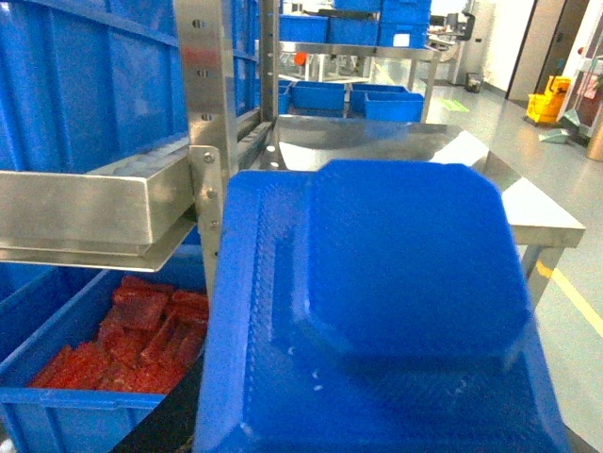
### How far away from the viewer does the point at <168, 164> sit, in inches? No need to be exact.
approx. 16 inches

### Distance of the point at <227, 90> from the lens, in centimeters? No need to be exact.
approx. 44 centimeters

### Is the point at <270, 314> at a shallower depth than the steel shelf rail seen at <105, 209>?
yes

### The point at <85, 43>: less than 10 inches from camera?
no

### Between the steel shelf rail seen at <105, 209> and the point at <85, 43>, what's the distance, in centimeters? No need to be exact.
approx. 18 centimeters

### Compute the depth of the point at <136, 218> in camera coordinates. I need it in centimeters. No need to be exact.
approx. 37 centimeters

